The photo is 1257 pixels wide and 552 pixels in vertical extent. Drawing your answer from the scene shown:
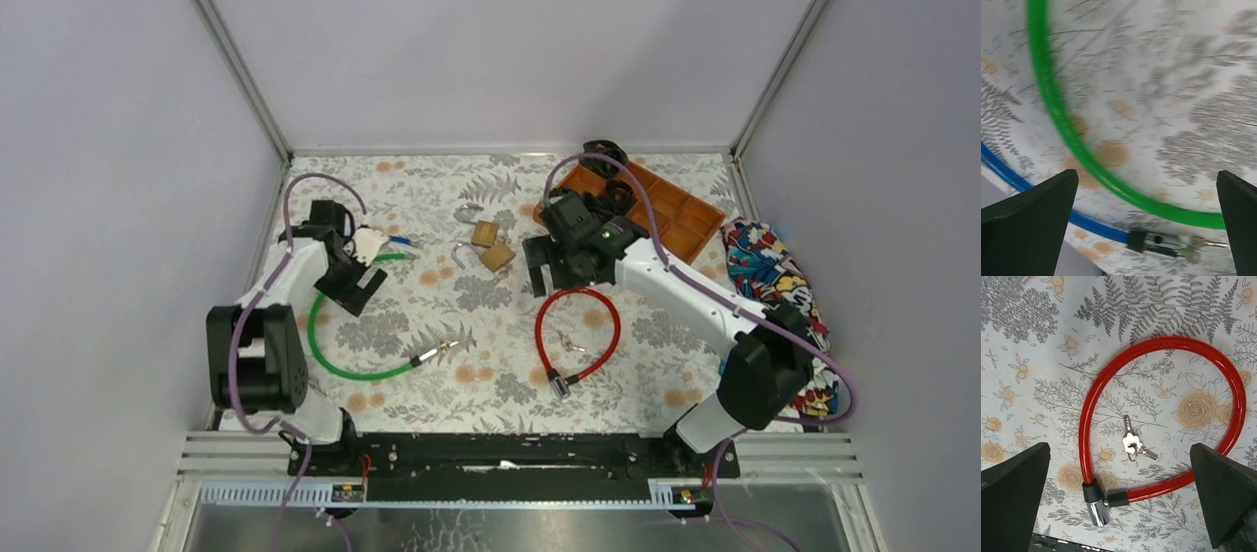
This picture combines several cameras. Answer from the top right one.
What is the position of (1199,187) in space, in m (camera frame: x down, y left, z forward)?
(0.046, -0.075, 0.222)

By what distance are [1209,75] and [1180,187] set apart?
0.113 metres

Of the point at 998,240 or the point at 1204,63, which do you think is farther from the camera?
the point at 1204,63

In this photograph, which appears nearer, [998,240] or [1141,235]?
[998,240]

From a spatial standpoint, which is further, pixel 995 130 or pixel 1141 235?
pixel 1141 235

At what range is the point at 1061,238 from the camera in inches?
4.91

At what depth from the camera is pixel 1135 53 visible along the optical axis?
16.5 centimetres

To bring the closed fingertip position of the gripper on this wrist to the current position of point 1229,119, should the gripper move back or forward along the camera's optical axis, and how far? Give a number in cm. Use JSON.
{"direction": "forward", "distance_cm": 2.6}

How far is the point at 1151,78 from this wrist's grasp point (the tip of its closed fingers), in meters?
0.067

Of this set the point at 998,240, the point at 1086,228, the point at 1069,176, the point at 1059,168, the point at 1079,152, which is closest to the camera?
the point at 998,240

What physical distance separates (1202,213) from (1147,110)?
0.129 metres

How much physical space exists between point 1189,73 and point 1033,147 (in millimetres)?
163

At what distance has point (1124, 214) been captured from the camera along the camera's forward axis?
27.7 cm

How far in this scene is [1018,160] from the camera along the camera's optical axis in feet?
0.872

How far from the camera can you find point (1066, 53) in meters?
0.179

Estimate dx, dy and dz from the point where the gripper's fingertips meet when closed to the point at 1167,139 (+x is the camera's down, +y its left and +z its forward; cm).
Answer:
(-1.9, -2.3, 5.2)

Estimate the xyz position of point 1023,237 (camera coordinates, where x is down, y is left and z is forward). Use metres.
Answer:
(0.035, 0.033, 0.090)

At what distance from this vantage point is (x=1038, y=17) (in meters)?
0.167

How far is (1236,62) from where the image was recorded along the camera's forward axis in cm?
15.0

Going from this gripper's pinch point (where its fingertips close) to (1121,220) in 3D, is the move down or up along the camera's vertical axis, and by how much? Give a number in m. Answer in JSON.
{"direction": "down", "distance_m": 0.074}

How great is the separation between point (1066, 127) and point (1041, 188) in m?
0.111

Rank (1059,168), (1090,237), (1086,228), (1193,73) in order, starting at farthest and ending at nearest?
(1090,237) → (1086,228) → (1059,168) → (1193,73)

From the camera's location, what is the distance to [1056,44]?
0.177m

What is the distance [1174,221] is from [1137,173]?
7.0 cm

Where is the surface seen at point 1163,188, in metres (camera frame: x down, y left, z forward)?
(0.049, -0.043, 0.236)

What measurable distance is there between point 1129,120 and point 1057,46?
2.91 inches

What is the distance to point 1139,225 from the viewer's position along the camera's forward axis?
0.282 meters
